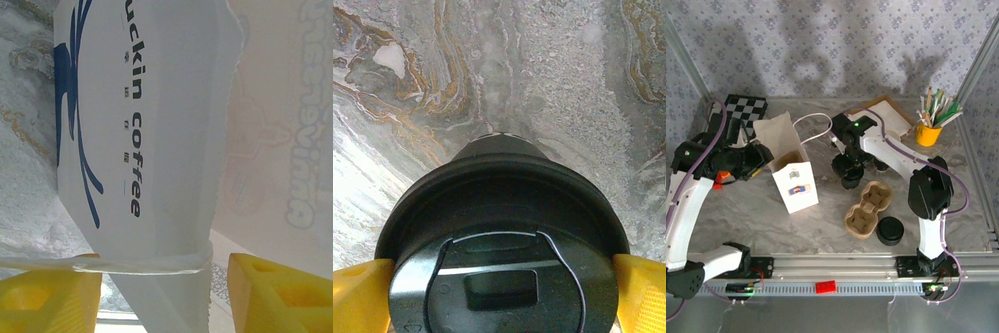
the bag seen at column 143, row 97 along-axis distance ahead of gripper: 2in
